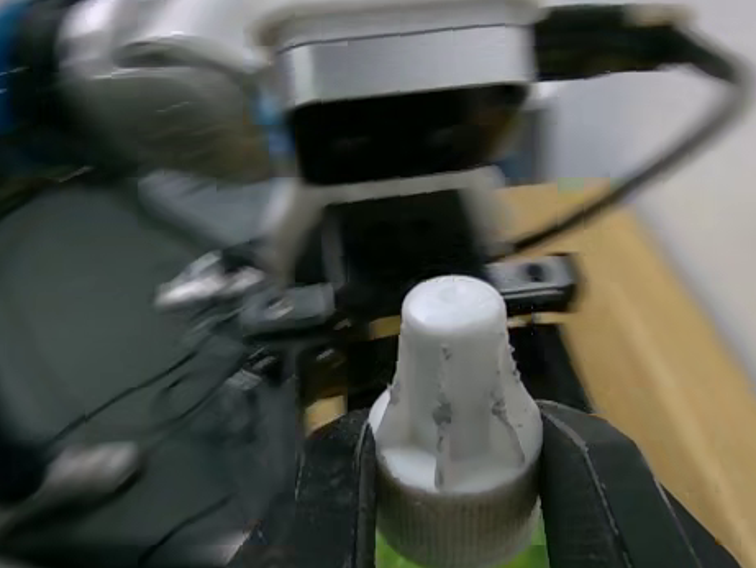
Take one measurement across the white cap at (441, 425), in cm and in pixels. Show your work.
Actual size: about 2.3 cm
Edges: (373, 431), (540, 418)
Size in pixels = sqrt((540 - 373)^2 + (431 - 418)^2) = 168 px
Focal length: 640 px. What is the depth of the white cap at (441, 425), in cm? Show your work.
Depth = focal length * actual size / size in pixels = 640 * 2.3 / 168 = 8.8 cm
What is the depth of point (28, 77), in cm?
22.9
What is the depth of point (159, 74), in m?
0.217
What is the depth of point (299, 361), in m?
0.159
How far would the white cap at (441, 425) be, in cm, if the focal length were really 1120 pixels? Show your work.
Depth = focal length * actual size / size in pixels = 1120 * 2.3 / 168 = 15.3 cm
